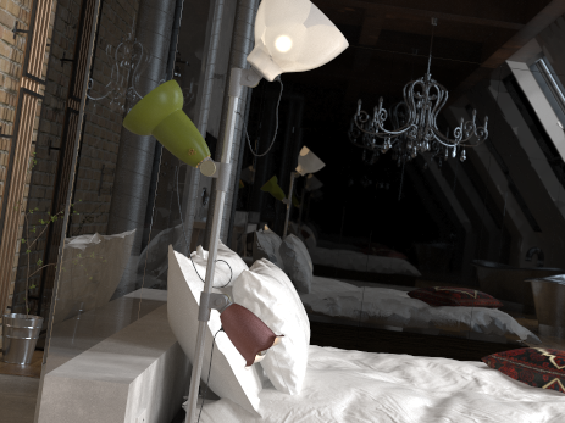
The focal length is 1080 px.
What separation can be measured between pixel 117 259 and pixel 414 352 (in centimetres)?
324

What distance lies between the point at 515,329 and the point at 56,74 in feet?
10.2

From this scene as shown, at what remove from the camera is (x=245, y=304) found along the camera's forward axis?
3424 mm

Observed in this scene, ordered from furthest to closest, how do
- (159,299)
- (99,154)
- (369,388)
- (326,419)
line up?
1. (159,299)
2. (369,388)
3. (326,419)
4. (99,154)

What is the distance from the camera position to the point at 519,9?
6446 millimetres

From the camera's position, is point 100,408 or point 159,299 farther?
point 159,299

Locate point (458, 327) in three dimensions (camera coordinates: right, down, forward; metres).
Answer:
(1.05, 0.70, 6.45)

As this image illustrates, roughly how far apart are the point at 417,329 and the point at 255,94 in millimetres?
1707

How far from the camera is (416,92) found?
6465 millimetres

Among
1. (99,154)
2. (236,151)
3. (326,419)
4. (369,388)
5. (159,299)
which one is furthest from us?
(236,151)

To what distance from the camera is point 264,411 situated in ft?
10.9

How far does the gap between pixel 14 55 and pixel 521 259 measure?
3.10 metres

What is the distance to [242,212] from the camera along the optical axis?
6.50 m

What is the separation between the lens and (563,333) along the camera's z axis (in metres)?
6.43

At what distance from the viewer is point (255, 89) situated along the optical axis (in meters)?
6.49

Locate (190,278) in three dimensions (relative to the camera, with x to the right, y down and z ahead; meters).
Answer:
(-0.27, 0.20, 3.33)

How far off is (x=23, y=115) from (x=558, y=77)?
3.09 metres

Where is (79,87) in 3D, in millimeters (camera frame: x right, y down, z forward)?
(-1180, -736, 6525)

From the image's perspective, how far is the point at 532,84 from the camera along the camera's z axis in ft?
21.1

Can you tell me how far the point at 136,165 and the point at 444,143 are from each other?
10.4 ft

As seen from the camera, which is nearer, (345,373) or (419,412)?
(419,412)

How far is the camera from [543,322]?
6.44 m

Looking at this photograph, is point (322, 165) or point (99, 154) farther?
point (322, 165)
